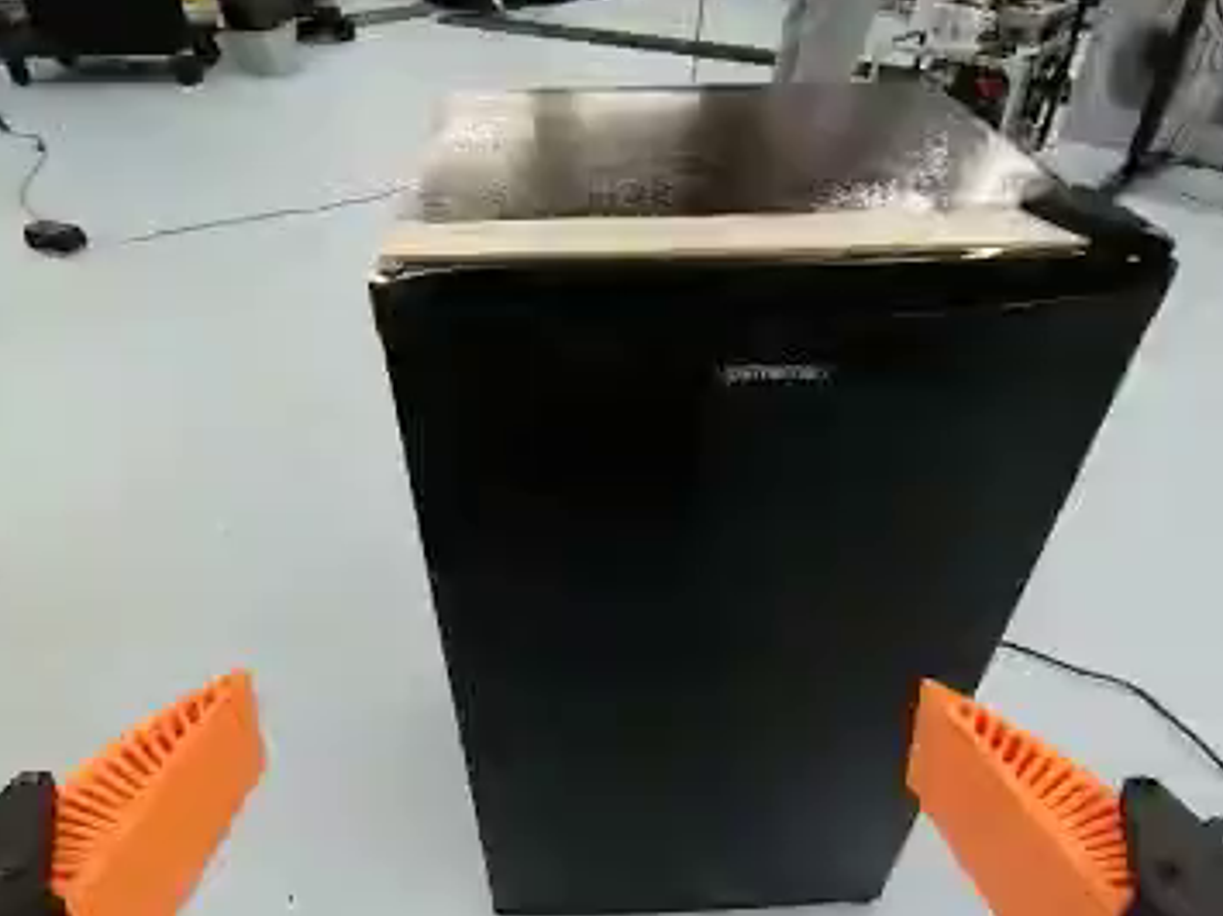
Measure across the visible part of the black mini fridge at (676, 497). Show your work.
Actual size ≈ 45.8 cm
Edges: (415, 515), (1078, 471)
Size in the image = √((1078 - 415)² + (515 - 471)²) = 664 px
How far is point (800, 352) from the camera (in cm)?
49.7
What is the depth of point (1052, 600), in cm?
138.0
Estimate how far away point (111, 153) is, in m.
3.263
